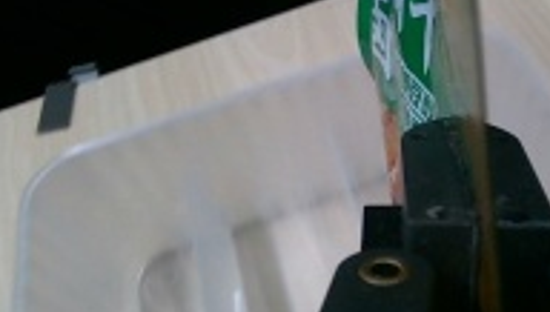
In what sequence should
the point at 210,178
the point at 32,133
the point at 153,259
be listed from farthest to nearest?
the point at 32,133
the point at 153,259
the point at 210,178

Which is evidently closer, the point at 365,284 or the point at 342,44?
the point at 365,284

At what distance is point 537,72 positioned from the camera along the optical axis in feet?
0.872

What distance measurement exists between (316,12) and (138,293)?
0.761ft

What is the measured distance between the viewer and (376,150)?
1.143ft

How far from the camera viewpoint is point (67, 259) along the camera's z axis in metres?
0.314

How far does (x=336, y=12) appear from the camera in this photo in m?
0.457

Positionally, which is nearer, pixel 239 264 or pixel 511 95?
pixel 511 95

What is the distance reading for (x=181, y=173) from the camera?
1.093 feet

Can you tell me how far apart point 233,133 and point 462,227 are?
0.250 meters

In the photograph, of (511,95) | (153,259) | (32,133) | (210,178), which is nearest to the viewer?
(511,95)

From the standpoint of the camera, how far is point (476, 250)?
0.245ft

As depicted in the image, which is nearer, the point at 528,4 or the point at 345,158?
the point at 345,158

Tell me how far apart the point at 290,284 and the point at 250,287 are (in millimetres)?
22

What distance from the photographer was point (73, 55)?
99.0cm

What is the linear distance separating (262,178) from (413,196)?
0.266 meters

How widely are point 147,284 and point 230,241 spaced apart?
49mm

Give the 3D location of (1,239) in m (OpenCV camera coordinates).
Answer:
(-0.160, 0.049, 0.411)

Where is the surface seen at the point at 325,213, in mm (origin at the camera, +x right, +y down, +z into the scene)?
(30, 33, 361)

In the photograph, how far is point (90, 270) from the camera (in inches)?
13.11

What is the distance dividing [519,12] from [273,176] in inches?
8.56

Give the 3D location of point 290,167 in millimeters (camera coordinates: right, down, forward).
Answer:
(10, 6, 345)

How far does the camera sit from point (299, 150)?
0.337 metres
